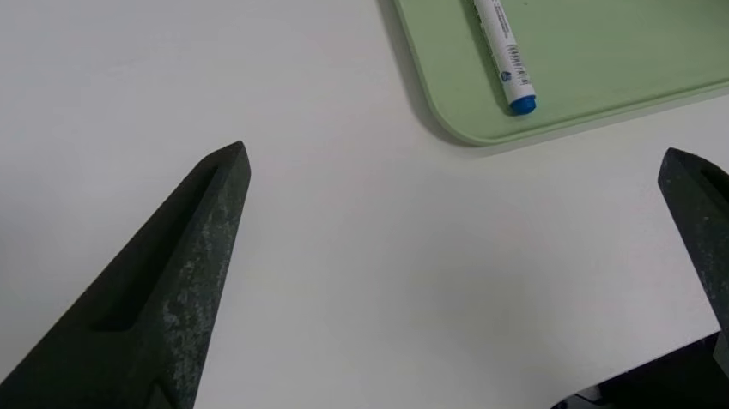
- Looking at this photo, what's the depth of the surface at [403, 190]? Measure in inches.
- ~12 in.
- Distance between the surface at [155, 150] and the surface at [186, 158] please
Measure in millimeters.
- ~15 mm.
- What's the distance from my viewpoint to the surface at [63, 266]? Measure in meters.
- ~0.27 m.
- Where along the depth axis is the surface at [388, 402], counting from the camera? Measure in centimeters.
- ~28 cm.
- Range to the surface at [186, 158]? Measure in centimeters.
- ~29 cm.
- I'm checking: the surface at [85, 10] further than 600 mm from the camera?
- No.
